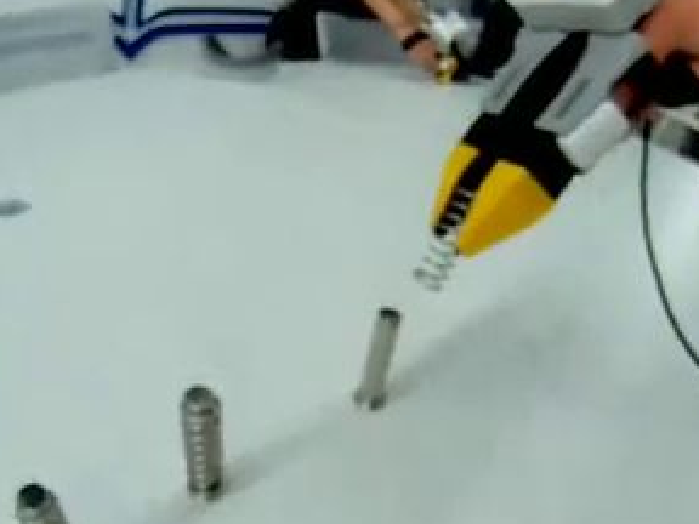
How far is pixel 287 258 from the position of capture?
1.262 ft

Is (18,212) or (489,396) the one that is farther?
(18,212)

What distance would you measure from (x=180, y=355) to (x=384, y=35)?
1.474m

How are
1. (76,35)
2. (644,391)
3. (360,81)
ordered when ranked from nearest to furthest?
(644,391) < (76,35) < (360,81)

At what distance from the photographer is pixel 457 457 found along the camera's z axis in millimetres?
241

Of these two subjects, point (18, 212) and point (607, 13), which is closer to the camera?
point (607, 13)

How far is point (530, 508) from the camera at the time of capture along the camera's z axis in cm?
21.6

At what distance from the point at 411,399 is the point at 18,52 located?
0.985 m

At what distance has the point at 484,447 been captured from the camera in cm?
24.8

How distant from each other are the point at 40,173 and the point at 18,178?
25 mm

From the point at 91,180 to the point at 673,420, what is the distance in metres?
0.540

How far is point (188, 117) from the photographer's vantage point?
0.695m

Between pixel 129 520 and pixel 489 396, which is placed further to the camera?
pixel 489 396

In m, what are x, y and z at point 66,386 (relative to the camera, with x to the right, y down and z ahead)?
(-0.150, 0.063, 0.237)

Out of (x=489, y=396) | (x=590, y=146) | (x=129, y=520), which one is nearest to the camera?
(x=129, y=520)

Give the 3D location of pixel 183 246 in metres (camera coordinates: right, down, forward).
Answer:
(-0.126, -0.014, 0.378)

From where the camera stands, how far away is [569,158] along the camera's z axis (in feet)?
0.680

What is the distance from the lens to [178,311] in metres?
0.309

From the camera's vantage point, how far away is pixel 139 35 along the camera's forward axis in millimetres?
1985

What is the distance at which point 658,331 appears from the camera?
384 mm

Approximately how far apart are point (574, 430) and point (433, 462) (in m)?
0.095

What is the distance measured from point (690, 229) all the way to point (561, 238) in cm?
34.3

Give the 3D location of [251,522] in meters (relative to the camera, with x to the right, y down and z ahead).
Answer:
(-0.041, 0.108, 0.191)
